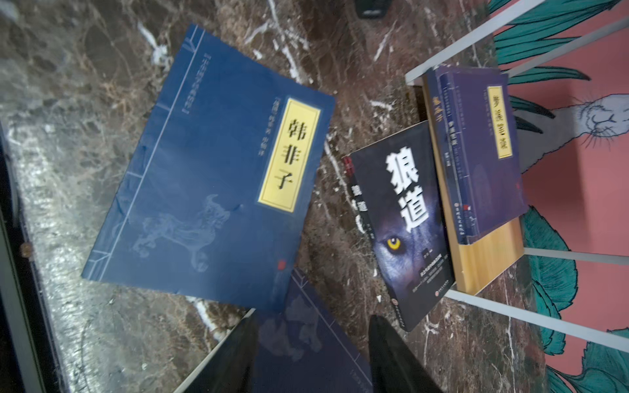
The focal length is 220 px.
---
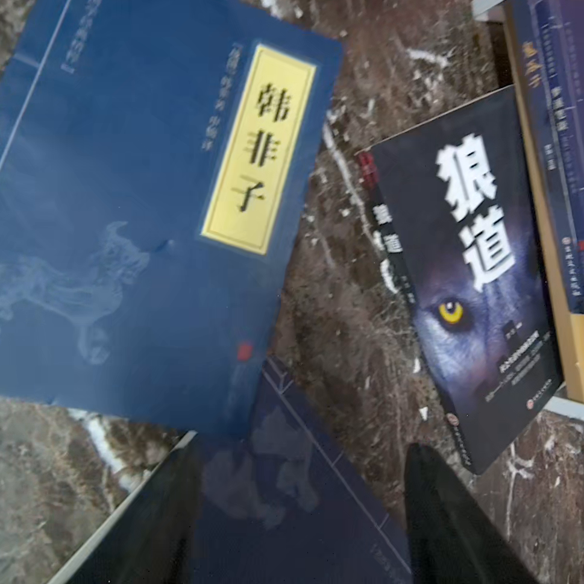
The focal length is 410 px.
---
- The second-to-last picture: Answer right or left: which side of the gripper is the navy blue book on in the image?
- left
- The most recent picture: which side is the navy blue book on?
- left
